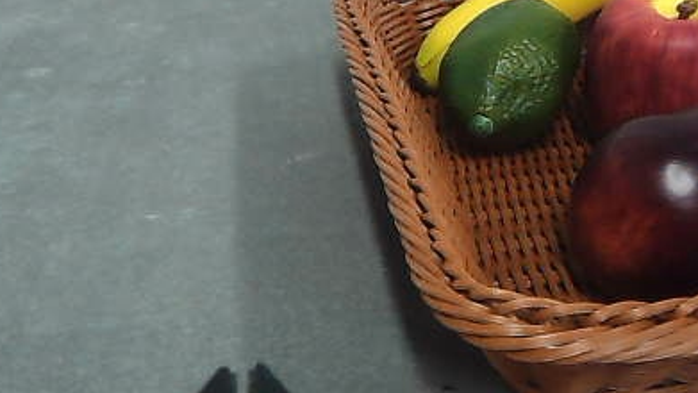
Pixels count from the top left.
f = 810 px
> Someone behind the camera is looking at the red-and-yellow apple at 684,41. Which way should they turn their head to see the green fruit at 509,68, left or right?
left
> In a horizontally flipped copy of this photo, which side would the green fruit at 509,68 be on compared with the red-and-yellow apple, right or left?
right
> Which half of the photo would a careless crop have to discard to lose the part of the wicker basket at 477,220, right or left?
right
